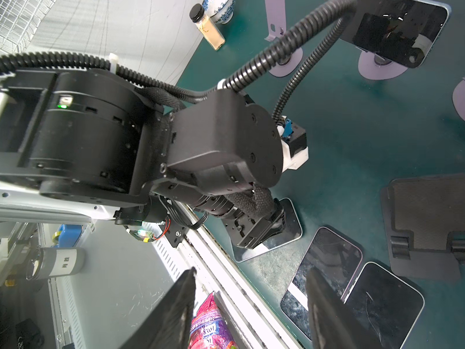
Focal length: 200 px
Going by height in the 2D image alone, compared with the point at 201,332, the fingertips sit higher.
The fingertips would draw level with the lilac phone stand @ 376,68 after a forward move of 33.2 centimeters.
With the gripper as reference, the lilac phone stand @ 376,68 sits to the right.
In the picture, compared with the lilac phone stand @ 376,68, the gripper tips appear lower.
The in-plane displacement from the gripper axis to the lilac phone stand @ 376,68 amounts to 23.4 centimeters to the right and 7.8 centimeters up.
